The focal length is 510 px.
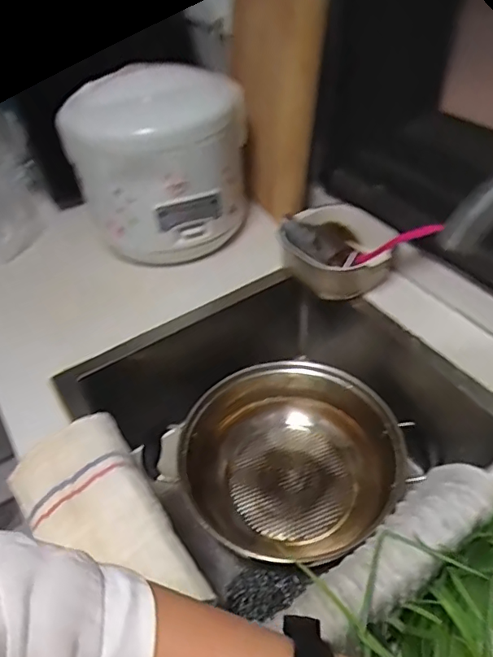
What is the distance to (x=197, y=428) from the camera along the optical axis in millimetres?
734

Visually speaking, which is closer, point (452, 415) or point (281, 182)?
point (452, 415)

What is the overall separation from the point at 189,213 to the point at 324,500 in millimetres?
457

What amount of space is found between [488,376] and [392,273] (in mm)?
194

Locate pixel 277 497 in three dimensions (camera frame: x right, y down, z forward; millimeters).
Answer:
(43, 240, 719)

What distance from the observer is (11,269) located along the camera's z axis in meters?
0.872

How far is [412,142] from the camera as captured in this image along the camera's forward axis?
0.739 meters

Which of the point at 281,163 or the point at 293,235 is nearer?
the point at 293,235

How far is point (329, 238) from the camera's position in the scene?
2.559ft

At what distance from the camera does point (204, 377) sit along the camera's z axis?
31.62 inches

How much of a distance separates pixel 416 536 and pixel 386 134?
55.5 cm

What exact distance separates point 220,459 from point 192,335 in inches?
7.34

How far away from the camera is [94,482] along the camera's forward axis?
54.6cm

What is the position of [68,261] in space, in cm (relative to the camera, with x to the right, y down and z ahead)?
(-29.5, -11.1, 83.9)

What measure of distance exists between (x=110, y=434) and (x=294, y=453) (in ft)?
0.956

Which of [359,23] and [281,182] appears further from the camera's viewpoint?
[281,182]

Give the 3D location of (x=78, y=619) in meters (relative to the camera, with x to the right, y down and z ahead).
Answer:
(-0.080, 0.139, 0.241)

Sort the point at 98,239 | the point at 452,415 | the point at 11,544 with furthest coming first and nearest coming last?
the point at 98,239
the point at 452,415
the point at 11,544

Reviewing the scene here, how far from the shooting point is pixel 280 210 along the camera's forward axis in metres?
0.905

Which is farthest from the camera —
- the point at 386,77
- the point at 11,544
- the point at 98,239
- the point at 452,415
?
the point at 98,239

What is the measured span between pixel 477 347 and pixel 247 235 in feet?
1.317

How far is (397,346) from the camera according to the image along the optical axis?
0.708 metres

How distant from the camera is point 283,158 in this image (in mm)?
856
